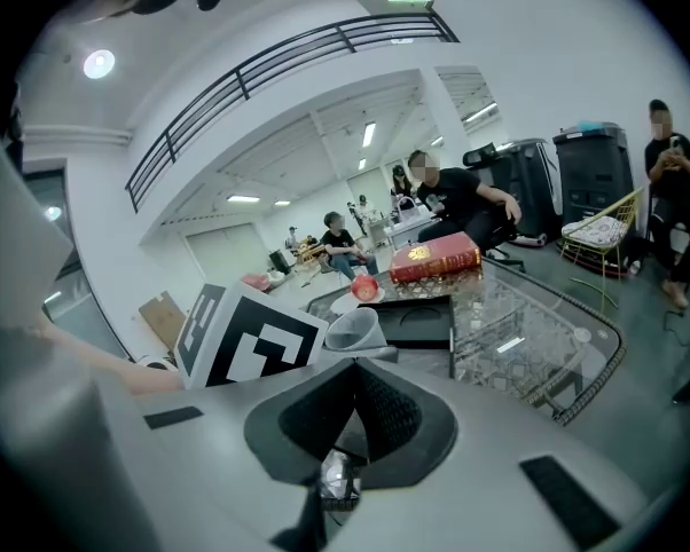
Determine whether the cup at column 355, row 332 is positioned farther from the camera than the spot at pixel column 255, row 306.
Yes
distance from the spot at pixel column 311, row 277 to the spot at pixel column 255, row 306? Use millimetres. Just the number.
4723
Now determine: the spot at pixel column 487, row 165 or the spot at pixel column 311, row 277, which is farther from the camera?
spot at pixel column 311, row 277
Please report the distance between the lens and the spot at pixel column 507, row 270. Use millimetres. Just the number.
339
